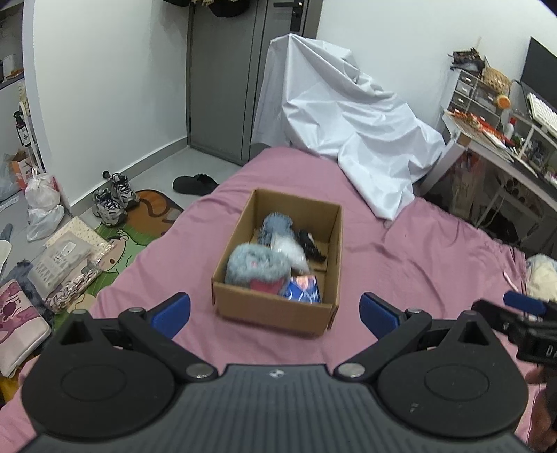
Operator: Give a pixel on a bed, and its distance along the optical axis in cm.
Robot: (x=417, y=265), 45.7 centimeters
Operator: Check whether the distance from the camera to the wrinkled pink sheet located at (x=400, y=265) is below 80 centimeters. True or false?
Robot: true
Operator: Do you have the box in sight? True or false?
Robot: true
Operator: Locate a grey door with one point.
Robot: (x=223, y=77)
